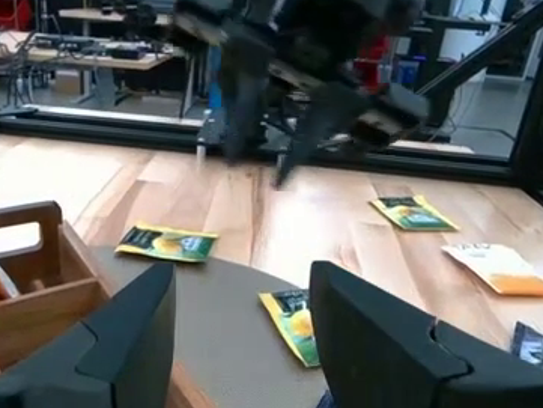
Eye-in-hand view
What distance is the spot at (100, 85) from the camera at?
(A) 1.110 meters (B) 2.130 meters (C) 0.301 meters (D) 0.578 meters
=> (B) 2.130 meters
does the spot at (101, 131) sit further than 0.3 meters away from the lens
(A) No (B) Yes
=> (B) Yes
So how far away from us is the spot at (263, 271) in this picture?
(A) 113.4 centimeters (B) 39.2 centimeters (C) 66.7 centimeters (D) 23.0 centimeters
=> (B) 39.2 centimeters
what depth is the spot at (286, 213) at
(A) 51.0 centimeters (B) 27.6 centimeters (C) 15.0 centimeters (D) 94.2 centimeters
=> (A) 51.0 centimeters
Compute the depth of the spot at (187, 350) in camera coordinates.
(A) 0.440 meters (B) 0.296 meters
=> (B) 0.296 meters
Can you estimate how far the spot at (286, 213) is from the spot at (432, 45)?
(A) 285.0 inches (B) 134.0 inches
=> (B) 134.0 inches
